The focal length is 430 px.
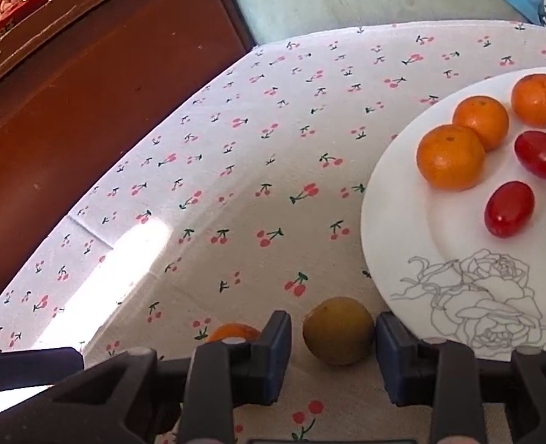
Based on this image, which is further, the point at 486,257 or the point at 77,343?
the point at 77,343

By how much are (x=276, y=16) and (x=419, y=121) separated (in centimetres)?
28.5

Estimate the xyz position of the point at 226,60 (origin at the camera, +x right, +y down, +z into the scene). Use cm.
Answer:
(-5.7, -18.5, 47.6)

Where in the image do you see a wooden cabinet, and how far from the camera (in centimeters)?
[45, 108], 35.3 centimeters

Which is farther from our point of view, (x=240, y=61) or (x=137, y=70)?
(x=240, y=61)

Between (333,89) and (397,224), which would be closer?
(397,224)

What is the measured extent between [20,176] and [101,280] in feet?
0.52

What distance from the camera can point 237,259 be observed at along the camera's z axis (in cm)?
23.7

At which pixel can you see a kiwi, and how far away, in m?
(337,331), 0.140 m

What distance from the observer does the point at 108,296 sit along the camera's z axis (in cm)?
26.5

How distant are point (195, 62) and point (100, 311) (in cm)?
30.0

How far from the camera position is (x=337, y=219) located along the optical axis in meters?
0.22

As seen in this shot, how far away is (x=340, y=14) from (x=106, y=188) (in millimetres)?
276

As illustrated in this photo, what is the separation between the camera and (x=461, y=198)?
0.19m

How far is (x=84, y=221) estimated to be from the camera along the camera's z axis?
34.8 cm

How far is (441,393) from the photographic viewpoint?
2.73 inches

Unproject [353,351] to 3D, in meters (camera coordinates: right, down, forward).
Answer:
(0.027, 0.046, 0.145)

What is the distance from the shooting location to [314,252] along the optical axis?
8.50 inches

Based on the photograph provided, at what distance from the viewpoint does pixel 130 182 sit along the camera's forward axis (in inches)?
14.15
